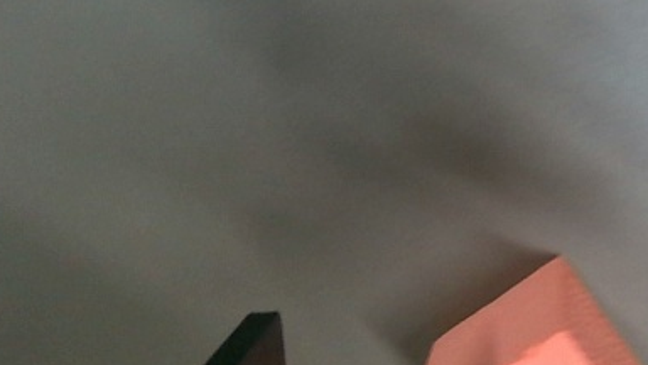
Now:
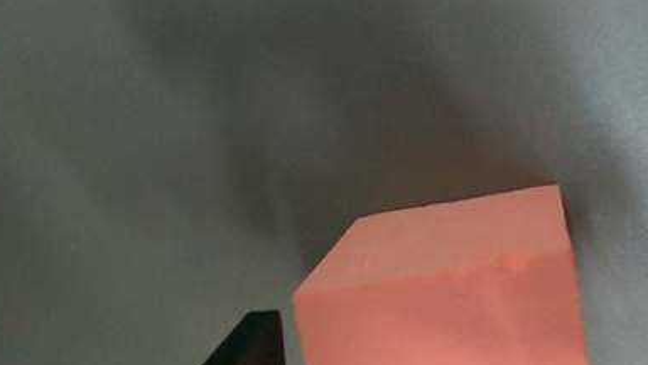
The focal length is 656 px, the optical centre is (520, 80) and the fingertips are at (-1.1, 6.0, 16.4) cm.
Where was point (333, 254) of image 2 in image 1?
out of view
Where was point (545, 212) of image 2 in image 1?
[553, 286]
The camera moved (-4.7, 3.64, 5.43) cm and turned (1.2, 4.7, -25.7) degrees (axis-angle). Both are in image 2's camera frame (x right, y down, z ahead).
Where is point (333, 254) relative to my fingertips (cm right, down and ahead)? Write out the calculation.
Same point in image 1: out of view, so can't triangulate
Depth by eye ≈ 16.0 cm
Right of the camera = (x - centre x) * depth / focal length = (333 - 520) * 16.0 / 656 = -4.6 cm
Down from the camera = (y - centre y) * depth / focal length = (254 - 80) * 16.0 / 656 = 4.2 cm
Offset = (right, down, depth) - fingertips = (-4.6, 4.2, 16.0) - (-1.1, 6.0, 16.4) = (-3.5, -1.8, -0.4) cm
Between the fingers? maybe
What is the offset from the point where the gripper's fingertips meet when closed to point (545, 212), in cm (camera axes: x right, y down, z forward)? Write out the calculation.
Same point in image 1: (553, 286)
Lens distortion: small
Corrected for the turn = (553, 286) rotated by (-1.2, -4.7, 25.7) degrees = (404, 284)
Shift in x = 404 - 545 = -141 px
Pixels from centre = 404 - 520 = -116 px
Depth = (focal length * move right - pixels from centre * move ahead) / shift = (656 * (-4.7) - (-116) * 5.43) / (-141) = (-3083.2 - (-629.88)) / (-141) = -2453.32 / (-141) = 17.4 cm
Right of the camera = (x - centre x) * depth / focal length = (545 - 520) * 17.4 / 656 = 0.7 cm
Down from the camera = (y - centre y) * depth / focal length = (212 - 80) * 17.4 / 656 = 3.5 cm
Offset = (right, down, depth) - fingertips = (0.7, 3.5, 17.4) - (-1.1, 6.0, 16.4) = (1.8, -2.5, 1.0) cm
Between the fingers? no
